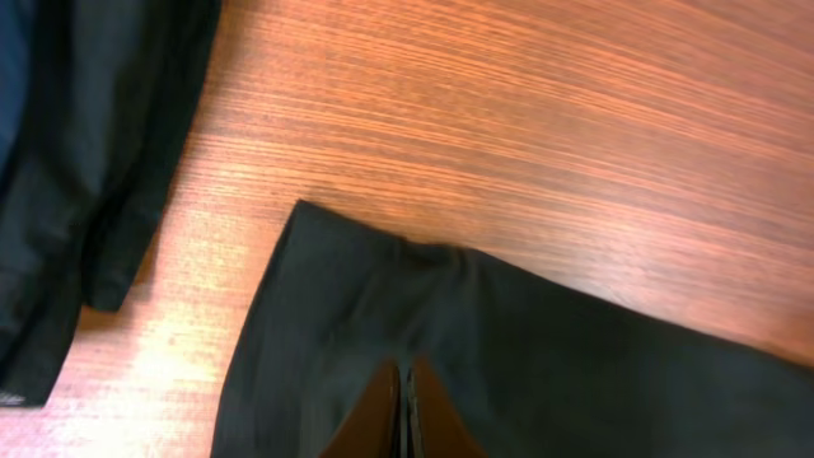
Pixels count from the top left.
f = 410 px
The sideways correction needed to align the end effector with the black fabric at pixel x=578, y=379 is 117 millimeters to the right.
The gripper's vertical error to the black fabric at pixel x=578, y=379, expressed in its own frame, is 142 millimeters down.
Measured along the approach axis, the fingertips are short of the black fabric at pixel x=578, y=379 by 136 millimeters.
